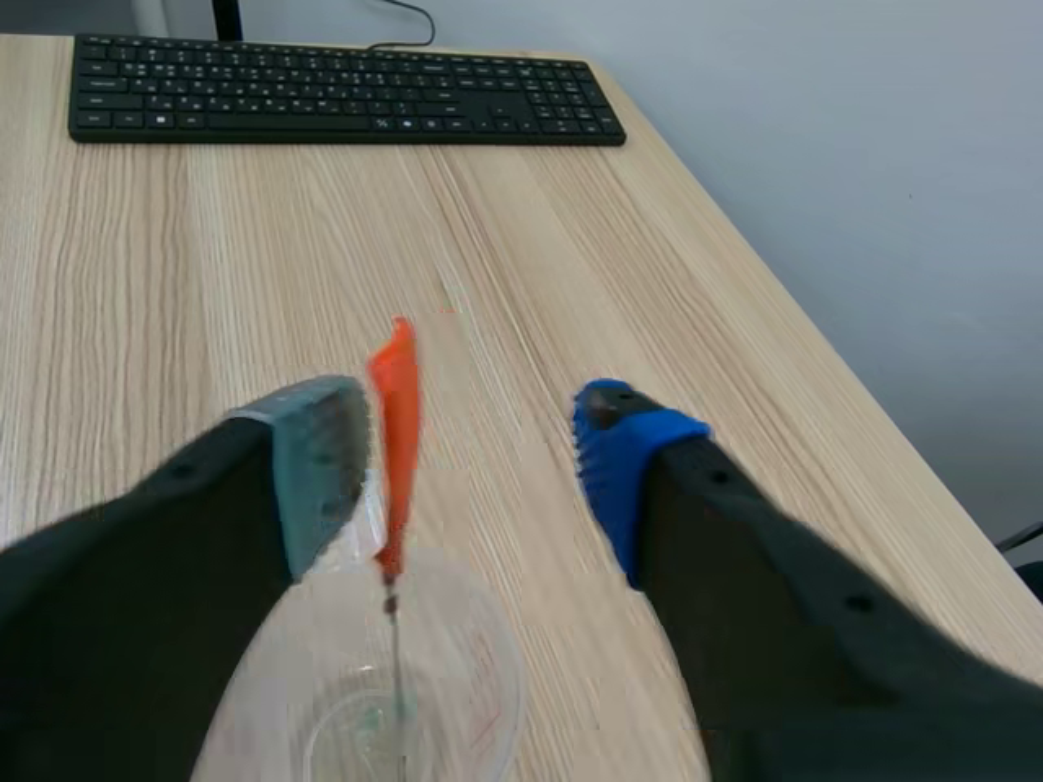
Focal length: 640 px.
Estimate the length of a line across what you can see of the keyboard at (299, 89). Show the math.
Real size ≈ 40.7 cm
Edges: (72, 89), (602, 91)
Size in pixels = sqrt((602 - 72)^2 + (91 - 89)^2) = 530 px
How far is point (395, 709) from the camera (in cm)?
25.1
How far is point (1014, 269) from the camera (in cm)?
62.6
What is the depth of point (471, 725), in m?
0.252
